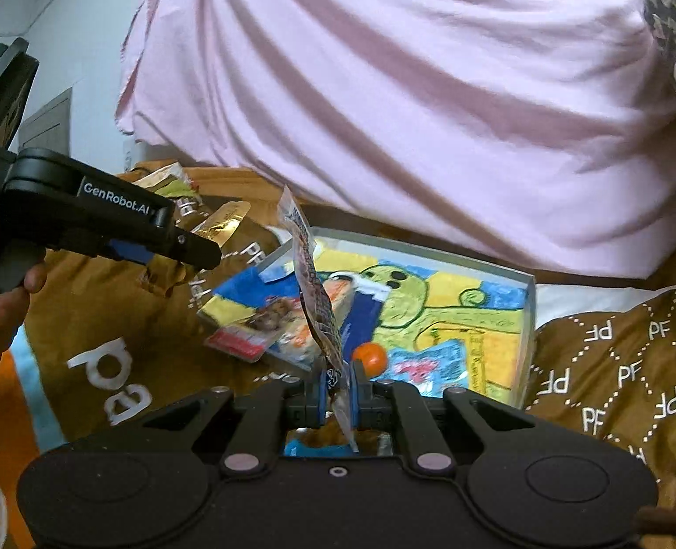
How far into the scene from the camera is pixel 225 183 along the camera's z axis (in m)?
0.580

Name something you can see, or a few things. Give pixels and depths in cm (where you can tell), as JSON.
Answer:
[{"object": "thin clear snack packet", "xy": [313, 284]}, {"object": "gold packet", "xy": [223, 223]}, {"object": "small orange ball", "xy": [370, 359]}, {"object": "blue packet", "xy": [427, 368], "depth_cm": 27.8}]

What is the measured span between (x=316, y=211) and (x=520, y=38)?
0.451 metres

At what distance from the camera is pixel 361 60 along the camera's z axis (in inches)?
17.25

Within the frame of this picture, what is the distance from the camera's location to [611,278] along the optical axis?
35.3 cm

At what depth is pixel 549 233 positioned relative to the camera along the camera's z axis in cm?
38.1

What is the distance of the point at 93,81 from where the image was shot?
0.729 metres

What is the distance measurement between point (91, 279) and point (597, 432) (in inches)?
22.44

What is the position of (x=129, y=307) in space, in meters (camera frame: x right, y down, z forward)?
(-0.237, 0.035, 0.318)

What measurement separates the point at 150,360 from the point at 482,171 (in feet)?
1.561

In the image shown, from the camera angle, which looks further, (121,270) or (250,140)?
(250,140)

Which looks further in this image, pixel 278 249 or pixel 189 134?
pixel 189 134

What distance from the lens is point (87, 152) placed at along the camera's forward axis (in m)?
0.818

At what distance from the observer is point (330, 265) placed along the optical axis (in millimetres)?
489

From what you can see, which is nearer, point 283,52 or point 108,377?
point 108,377

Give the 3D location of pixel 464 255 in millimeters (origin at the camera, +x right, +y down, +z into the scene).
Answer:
(182, -29, 449)

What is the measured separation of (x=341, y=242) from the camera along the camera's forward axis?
51.7 centimetres

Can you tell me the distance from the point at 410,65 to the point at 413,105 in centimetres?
6.4
